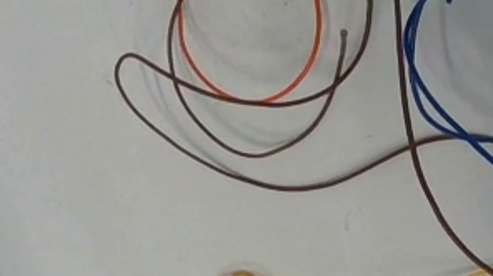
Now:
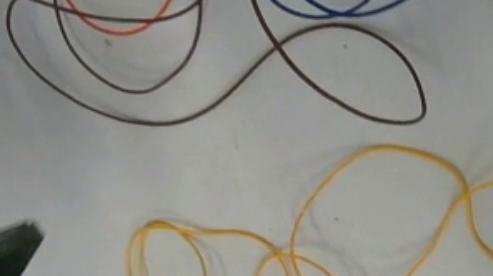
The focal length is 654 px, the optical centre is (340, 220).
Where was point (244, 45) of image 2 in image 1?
[378, 133]
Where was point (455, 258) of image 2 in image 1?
out of view
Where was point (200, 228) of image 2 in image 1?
out of view
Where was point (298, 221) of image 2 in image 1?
out of view
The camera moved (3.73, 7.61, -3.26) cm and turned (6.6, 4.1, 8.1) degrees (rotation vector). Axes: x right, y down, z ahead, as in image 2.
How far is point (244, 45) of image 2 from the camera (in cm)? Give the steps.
Same point in image 1: (378, 133)
Lens distortion: small
Without the rotation = (378, 133) rotated by (-6.6, -4.1, -8.1) degrees = (324, 208)
Parallax in y = 208 - 45 = 163 px
Pixels from centre = 208 - 220 = -12 px
Depth = (focal length * move down - pixels from centre * move ahead) / parallax = (654 * 7.61 - (-12) * (-3.26)) / 163 = (4976.94 - 39.12) / 163 = 4937.82 / 163 = 30.3 cm
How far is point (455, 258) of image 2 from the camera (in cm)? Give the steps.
Same point in image 1: out of view, so can't triangulate
Depth by eye ≈ 31.7 cm
